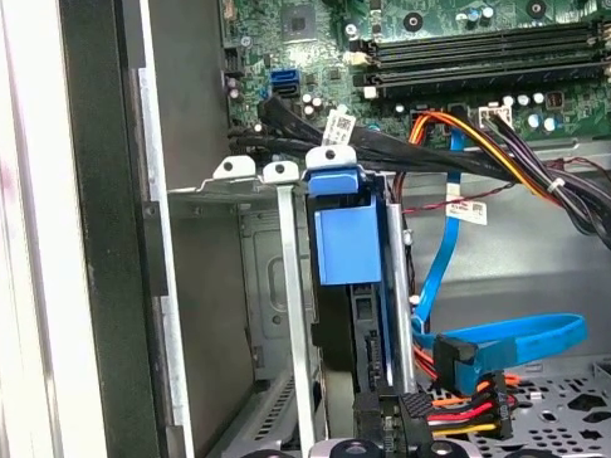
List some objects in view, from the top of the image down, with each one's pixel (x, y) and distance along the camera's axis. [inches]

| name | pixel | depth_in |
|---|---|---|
| black RAM slot | [576, 32] | 11.7 |
| black RAM slot | [537, 44] | 11.7 |
| black RAM slot | [454, 57] | 11.8 |

